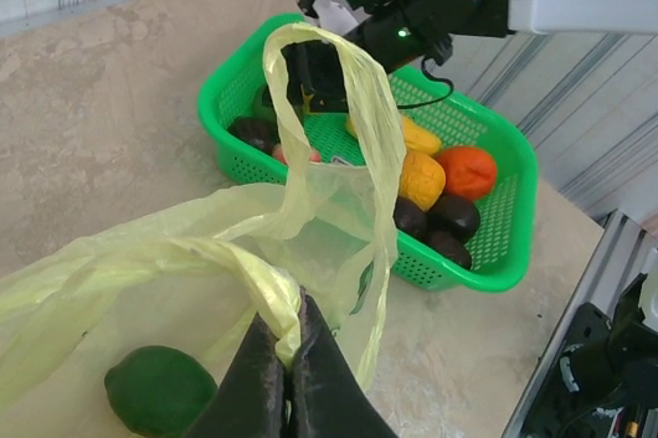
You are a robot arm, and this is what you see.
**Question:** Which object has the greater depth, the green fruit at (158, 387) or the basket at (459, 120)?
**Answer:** the basket

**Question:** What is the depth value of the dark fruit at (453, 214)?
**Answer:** about 551 mm

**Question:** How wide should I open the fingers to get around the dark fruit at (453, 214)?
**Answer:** about 55 mm

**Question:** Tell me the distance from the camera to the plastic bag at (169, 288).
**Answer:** about 456 mm

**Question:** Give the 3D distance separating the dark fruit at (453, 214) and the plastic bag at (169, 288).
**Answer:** about 323 mm

